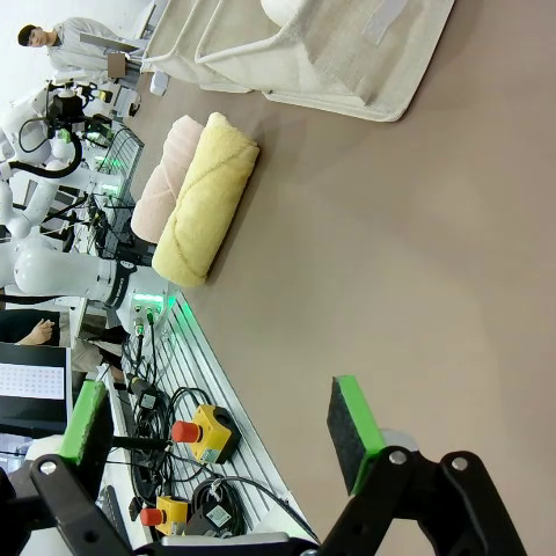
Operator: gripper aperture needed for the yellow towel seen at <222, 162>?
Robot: Around 74 mm, I'd say.
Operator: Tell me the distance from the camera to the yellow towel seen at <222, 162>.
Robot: It's about 501 mm away.
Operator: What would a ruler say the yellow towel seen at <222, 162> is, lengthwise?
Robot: Around 218 mm, longest side.
